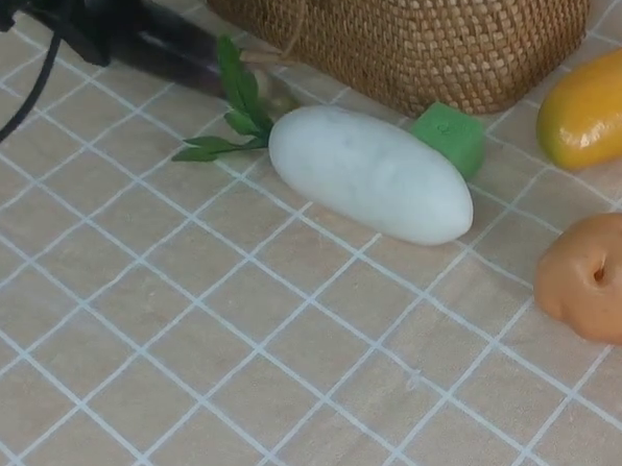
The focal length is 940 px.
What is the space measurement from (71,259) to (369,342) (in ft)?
0.608

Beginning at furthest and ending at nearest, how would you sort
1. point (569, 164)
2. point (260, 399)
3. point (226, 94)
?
point (226, 94), point (569, 164), point (260, 399)

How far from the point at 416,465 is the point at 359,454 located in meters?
0.029

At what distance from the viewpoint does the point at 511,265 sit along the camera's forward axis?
517 mm

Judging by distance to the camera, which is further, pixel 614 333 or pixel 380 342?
pixel 380 342

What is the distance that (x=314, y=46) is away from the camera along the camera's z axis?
620 millimetres

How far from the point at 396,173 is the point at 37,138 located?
257 mm

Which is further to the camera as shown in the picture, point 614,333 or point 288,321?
point 288,321

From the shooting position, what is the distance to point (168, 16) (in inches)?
25.10

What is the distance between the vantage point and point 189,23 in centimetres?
64.2

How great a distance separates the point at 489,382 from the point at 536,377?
0.024 meters

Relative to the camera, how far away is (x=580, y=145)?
20.55 inches

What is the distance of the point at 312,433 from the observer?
0.471 metres

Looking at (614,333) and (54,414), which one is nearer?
(614,333)

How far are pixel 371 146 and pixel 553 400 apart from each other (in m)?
0.166

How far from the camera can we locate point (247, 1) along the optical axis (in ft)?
2.109

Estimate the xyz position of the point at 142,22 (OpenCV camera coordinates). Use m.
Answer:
(-0.108, -0.136, 0.628)

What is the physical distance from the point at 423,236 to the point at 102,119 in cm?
24.2

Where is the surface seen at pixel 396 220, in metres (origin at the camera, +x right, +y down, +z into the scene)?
(0.046, -0.007, 0.514)

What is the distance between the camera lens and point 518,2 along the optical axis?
532mm

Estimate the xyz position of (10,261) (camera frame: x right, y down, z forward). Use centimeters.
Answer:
(-17.3, 1.6, 57.0)

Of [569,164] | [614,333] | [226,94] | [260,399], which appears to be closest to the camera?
[614,333]

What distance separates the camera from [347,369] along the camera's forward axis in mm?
491
